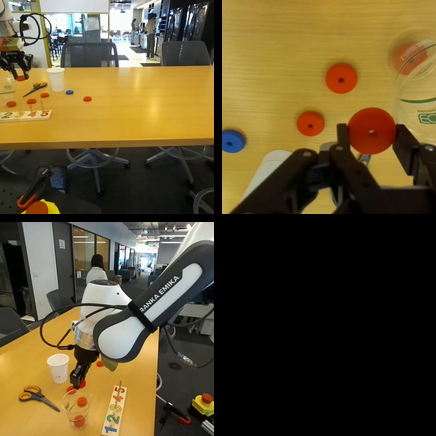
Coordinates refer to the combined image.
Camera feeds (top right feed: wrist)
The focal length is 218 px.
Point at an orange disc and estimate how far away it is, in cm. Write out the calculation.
Location: (378, 118)
Edge pixels: (363, 109), (380, 152)
Span in the image = sqrt((380 - 363)**2 + (152 - 109)**2) = 46 px
Real span ~ 3.6 cm
Depth = focal length * real span / span in the image = 218 * 3.6 / 46 = 17.1 cm
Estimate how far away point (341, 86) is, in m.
0.261
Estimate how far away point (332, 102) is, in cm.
28.4
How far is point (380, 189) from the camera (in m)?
0.086
